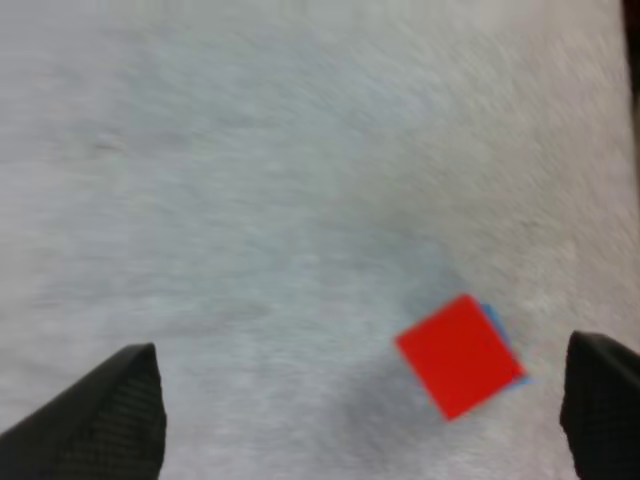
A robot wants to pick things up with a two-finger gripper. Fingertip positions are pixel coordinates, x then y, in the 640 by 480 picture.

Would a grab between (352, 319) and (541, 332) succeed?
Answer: Yes

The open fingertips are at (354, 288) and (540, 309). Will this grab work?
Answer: No

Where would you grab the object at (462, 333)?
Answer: [[392, 387], [507, 314]]

